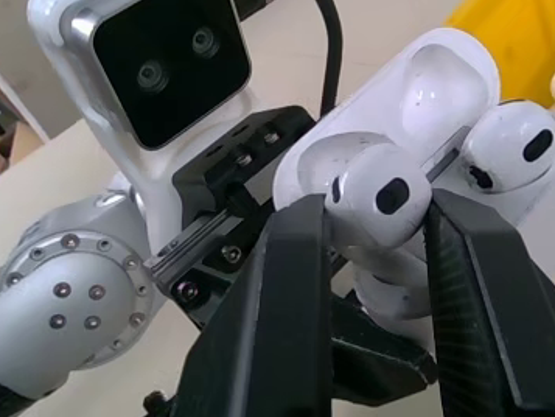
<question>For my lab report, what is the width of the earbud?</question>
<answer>0.017 m</answer>
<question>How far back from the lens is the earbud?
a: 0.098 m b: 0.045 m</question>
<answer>a</answer>
